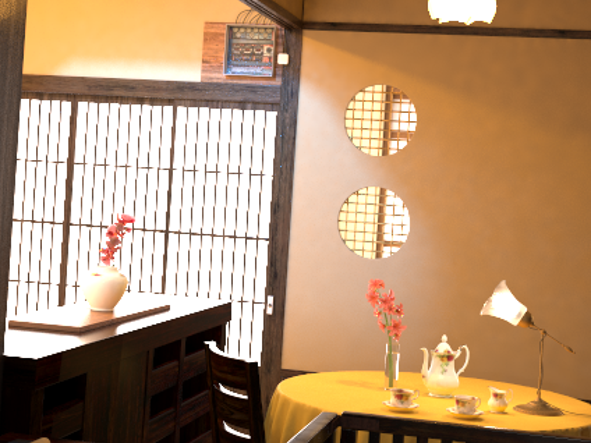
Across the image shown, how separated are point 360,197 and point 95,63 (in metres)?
3.38

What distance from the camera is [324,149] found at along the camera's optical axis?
7240 mm

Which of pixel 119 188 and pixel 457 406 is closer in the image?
pixel 457 406

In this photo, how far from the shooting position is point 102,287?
15.4 feet

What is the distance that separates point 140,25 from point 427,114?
1835 millimetres

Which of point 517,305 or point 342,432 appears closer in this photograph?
point 342,432

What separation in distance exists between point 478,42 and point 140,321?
10.5 ft

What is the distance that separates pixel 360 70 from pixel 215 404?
3320mm

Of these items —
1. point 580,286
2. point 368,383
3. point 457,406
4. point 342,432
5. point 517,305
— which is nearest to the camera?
point 342,432

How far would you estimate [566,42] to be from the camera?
6941 millimetres

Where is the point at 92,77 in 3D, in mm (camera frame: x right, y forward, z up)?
(-1246, 7530, 887)

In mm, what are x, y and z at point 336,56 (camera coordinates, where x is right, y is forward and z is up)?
(240, 7216, 968)

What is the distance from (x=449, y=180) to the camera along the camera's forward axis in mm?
7090

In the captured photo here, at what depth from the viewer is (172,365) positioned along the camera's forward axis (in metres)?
4.93

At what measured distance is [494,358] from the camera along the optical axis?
7.05 metres

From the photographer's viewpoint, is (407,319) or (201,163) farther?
(201,163)

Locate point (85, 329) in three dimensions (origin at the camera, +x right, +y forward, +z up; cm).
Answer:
(-73, 427, -37)

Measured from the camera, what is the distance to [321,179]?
725 centimetres

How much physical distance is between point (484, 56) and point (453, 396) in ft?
8.34

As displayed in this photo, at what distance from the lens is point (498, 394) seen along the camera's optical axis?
15.8 feet

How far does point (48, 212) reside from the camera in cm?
986

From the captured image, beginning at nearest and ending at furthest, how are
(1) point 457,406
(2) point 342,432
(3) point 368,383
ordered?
1. (2) point 342,432
2. (1) point 457,406
3. (3) point 368,383

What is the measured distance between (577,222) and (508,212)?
38 cm
